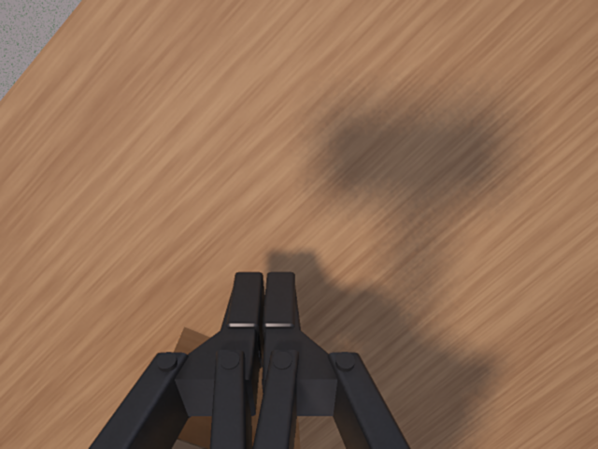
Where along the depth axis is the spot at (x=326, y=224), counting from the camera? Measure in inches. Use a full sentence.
The distance between the lens and the spot at (x=326, y=224) is 5.9 in.
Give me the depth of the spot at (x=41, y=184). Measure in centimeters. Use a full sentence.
The camera sees the spot at (x=41, y=184) at a depth of 14.1 cm.
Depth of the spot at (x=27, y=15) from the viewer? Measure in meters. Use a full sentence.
In camera coordinates, the spot at (x=27, y=15) has a depth of 0.777 m.
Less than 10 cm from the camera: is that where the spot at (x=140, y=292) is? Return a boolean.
False
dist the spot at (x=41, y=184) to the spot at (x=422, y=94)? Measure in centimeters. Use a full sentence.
The vector from the spot at (x=41, y=184) to the spot at (x=422, y=94) has a length of 13.7 cm.
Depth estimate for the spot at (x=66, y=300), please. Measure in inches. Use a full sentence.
Measured from the camera, the spot at (x=66, y=300) is 6.1 in away.
